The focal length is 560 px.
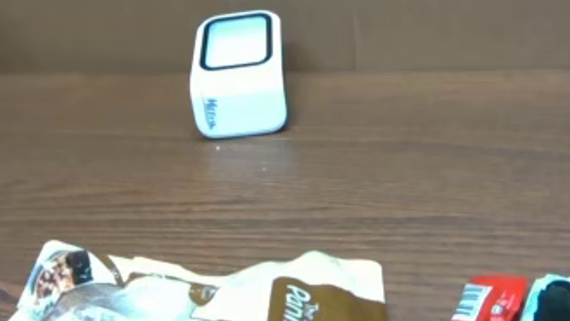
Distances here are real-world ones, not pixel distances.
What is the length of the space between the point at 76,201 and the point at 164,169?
8.0 centimetres

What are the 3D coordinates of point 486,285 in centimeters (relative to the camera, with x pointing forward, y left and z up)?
(33.3, -11.5, -7.1)

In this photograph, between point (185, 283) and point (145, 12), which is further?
point (145, 12)

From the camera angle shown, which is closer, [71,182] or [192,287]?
[192,287]

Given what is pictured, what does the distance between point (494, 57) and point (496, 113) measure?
101 mm

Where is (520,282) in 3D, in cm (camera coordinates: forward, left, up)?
(32.7, -13.2, -6.8)

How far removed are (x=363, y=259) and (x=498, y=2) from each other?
32.6 centimetres

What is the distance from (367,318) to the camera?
0.312 metres

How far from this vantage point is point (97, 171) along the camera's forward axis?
0.523 meters

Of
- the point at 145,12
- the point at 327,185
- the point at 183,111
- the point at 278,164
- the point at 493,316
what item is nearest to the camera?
the point at 493,316

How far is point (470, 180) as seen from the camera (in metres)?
0.433

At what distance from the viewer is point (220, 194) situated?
1.522ft

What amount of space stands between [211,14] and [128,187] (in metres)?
0.273

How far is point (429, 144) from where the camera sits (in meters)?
0.485

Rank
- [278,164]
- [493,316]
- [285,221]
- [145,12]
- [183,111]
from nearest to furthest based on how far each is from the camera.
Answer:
[493,316]
[285,221]
[278,164]
[183,111]
[145,12]

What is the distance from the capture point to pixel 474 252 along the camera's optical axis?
367mm

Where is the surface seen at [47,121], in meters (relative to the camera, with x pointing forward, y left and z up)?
(0.640, 0.276, 0.045)

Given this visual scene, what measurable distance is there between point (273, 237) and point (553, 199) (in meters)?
0.197

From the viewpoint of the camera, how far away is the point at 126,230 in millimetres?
440

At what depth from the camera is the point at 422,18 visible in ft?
1.920

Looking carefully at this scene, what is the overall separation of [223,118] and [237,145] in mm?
30

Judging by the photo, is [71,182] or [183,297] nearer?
[183,297]

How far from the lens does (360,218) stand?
1.356ft
